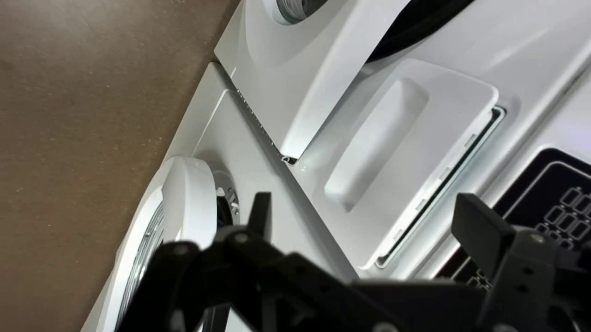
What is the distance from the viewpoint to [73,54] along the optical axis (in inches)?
28.44

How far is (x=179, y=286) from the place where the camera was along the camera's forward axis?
92 mm

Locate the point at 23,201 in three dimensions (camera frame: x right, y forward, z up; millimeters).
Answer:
(-676, 834, -84)

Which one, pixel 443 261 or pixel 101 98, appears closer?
pixel 443 261

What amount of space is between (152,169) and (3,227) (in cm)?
38.1

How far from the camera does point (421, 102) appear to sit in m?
0.245

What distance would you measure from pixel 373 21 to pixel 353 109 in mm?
87

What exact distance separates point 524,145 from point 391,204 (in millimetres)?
85

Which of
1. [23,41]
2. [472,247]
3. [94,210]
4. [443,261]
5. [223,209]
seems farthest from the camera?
[94,210]

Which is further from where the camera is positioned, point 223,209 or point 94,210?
point 94,210

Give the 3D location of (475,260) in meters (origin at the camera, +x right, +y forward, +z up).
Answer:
(0.074, 0.141, -0.039)

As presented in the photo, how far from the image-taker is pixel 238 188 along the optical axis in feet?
1.507

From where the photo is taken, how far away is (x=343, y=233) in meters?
0.259

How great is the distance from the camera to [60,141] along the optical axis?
0.795 m

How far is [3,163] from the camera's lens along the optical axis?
0.778 m

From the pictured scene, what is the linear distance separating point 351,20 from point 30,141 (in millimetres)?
833

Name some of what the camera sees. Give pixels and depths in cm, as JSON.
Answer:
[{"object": "tray", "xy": [415, 152], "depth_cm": 23.0}]

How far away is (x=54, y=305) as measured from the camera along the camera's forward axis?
100.8cm
